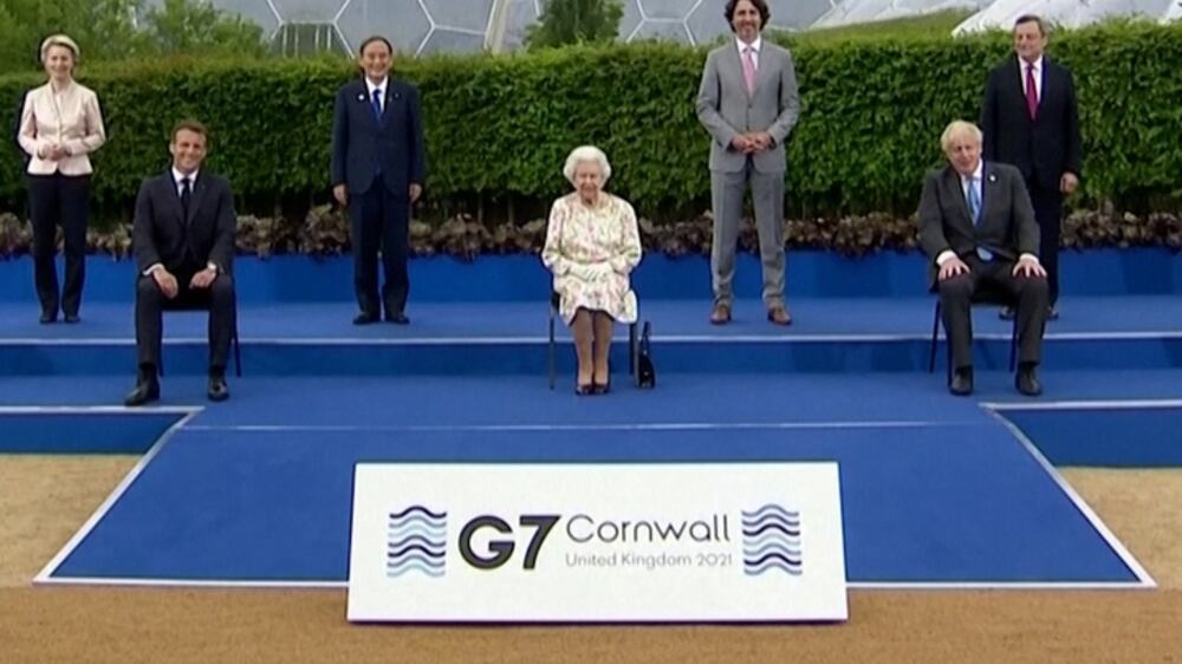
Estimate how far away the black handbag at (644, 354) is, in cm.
1480.5
